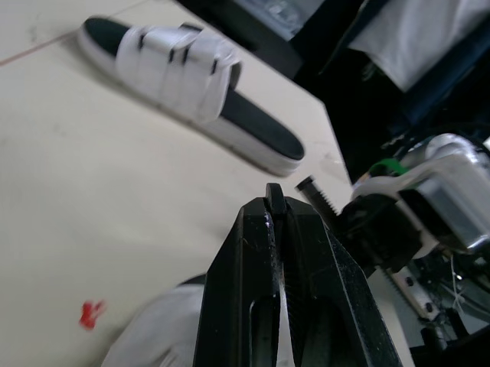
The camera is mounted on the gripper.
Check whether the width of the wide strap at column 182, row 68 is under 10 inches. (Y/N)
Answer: Y
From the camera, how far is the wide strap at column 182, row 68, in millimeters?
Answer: 272 millimeters
